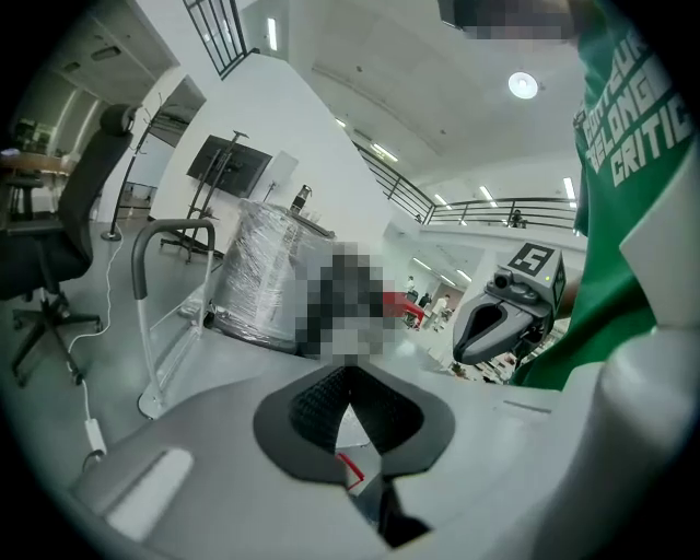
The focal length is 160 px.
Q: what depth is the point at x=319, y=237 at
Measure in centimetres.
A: 101.6cm
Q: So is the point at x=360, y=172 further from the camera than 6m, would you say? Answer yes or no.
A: no
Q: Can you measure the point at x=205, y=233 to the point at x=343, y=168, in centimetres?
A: 233.9cm
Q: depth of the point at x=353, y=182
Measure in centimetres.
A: 234.7cm
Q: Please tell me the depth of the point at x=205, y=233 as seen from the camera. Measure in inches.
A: 78.2in
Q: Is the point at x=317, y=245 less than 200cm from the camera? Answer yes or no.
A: yes
